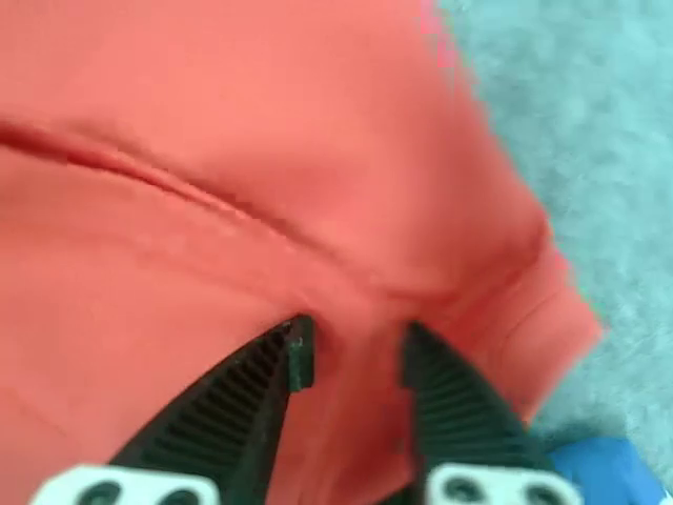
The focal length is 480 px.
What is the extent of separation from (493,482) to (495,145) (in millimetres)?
104

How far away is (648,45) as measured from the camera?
0.538ft

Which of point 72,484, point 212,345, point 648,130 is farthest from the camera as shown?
point 648,130

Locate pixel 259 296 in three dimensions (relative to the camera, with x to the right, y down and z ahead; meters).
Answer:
(-0.022, 0.014, 0.140)

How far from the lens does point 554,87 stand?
0.511 ft

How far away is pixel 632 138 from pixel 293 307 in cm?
13.5

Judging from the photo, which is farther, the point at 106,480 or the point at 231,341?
the point at 231,341

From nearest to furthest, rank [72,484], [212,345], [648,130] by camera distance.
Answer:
[72,484] → [212,345] → [648,130]

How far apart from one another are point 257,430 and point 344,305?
0.192ft

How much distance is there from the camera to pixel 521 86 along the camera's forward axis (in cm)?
15.2

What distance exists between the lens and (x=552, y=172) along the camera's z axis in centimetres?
16.4

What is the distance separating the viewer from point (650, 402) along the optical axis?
0.216 m

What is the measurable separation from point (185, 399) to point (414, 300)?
0.077 metres

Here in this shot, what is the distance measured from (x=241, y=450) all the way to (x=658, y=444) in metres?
0.231

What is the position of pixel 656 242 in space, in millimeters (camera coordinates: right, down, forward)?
(127, -2, 188)

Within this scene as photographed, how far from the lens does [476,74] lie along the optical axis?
14.6cm

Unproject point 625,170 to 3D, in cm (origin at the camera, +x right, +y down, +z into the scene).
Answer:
(10.6, -2.8, 17.4)

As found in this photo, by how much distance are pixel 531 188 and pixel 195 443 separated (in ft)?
0.435

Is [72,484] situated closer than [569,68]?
Yes

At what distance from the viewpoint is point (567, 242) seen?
0.571 feet

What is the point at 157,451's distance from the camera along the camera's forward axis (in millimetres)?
81

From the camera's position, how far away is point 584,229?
17.5 centimetres

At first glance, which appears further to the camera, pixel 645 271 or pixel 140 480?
pixel 645 271
